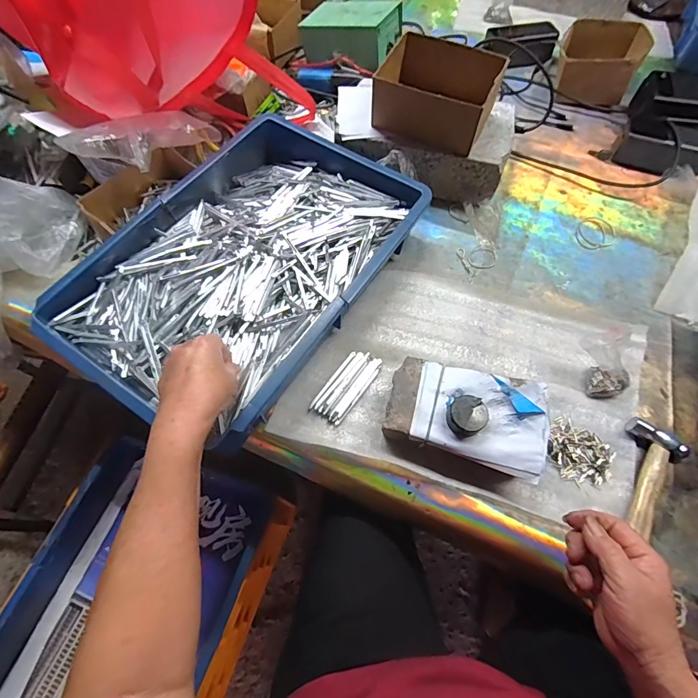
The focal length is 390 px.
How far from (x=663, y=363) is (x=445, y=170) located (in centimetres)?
37.8

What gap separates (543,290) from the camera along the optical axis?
0.53 metres

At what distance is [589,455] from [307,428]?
313mm

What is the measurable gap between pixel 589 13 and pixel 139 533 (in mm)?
1161

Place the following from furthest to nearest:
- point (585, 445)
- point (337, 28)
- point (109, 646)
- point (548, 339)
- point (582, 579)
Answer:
point (337, 28) > point (548, 339) > point (585, 445) > point (582, 579) > point (109, 646)

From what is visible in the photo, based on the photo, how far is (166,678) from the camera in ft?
0.81

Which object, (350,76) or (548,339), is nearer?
(548,339)

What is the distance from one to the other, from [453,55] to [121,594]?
2.257ft

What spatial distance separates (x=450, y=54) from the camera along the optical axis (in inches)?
21.00

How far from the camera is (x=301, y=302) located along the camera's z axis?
18.88 inches

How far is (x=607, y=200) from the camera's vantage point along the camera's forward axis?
0.60 metres

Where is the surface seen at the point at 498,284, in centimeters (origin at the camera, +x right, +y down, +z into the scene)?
(20.6, -8.8, 53.7)

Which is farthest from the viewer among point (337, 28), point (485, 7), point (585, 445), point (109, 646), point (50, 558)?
point (485, 7)

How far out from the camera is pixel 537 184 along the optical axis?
61.9 cm

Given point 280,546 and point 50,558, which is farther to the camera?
point 280,546

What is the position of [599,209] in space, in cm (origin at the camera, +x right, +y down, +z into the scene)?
(38.0, -21.1, 59.3)

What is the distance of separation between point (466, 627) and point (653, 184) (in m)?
0.88

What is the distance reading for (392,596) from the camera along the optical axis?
0.44 m

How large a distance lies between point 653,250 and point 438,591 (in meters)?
0.74

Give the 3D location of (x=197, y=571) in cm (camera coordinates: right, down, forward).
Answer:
(-11.4, 16.7, 29.3)

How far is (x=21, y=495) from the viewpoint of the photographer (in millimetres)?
833

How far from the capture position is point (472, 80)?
54.1 centimetres

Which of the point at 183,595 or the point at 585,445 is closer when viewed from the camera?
the point at 183,595
